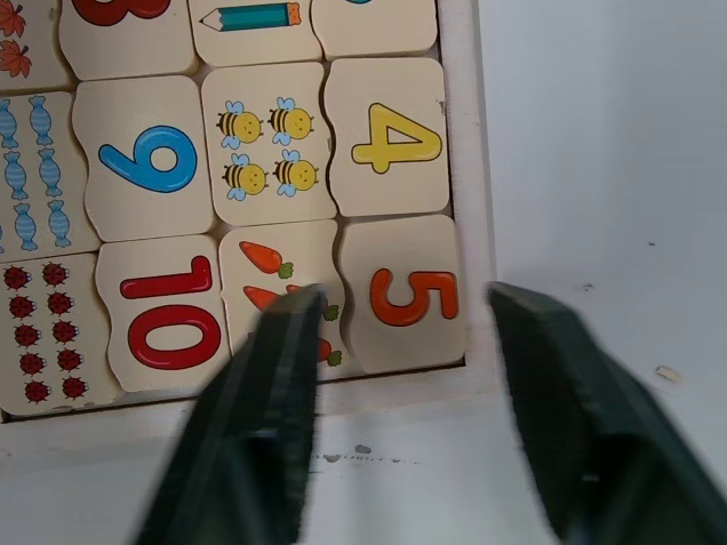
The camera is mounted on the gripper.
Q: Could you check if point <541, 103> is closer to the camera than 80 millimetres?
A: No
Q: Which is closer: point <461, 430>, point <188, 27>?
A: Point <188, 27>
Q: camera to point <286, 275> distance pls
Roughly is fine. Write numbers in words.
A: One hundred five millimetres
Q: How far away from the viewer does point <64, 477> sit? Roughly is fine. Write numbers in words.
A: One hundred twelve millimetres
